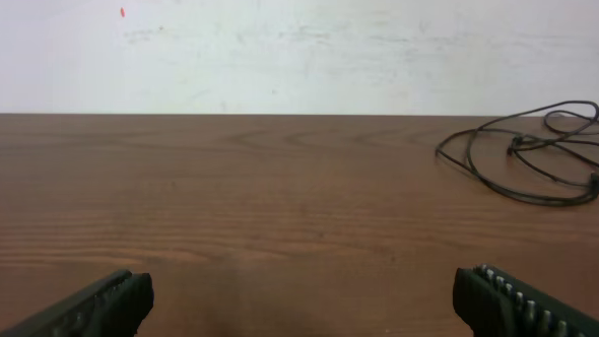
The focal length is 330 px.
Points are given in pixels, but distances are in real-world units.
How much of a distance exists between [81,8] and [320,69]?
0.37 m

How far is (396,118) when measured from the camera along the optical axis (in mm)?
622

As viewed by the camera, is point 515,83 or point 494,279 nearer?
point 494,279

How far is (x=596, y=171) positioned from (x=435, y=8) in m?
0.35

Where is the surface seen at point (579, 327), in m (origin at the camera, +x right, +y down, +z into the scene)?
(0.054, 0.030, 0.061)

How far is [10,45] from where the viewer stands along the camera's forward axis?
512mm

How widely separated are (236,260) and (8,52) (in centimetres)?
51.5

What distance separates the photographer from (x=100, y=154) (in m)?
0.47

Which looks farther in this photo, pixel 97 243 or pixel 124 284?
pixel 97 243

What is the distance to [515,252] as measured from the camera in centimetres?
33.5

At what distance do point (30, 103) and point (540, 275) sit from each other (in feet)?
2.50

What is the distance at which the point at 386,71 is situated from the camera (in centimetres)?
58.1

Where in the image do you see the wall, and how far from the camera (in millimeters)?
[305,48], 550 millimeters

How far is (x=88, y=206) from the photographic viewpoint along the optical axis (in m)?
0.37

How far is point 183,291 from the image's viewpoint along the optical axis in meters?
0.28

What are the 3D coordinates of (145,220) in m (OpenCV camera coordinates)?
(-0.165, 0.056, 0.355)

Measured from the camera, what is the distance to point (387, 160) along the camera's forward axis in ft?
1.59

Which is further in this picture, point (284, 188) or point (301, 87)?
point (301, 87)
